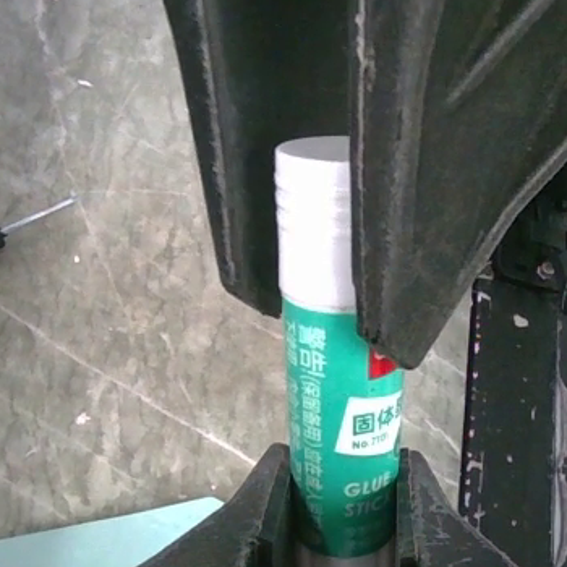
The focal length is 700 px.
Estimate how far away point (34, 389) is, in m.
0.378
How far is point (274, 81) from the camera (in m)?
0.100
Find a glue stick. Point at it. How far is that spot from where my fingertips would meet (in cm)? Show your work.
Where the fingertips would meet: pixel (355, 461), depth ≈ 14.9 cm
Glue stick: pixel (344, 386), depth ≈ 10.6 cm
Forward = object depth − fingertip depth = 10.6 − 14.9 = -4.3 cm
Right of the fingertips ≈ 0.0 cm
Down from the fingertips ≈ -1.6 cm
Total distance = √(forward² + right² + down²) = √((-4.3)² + 0.0² + (-1.6)²) = 4.6 cm
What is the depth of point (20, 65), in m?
0.442
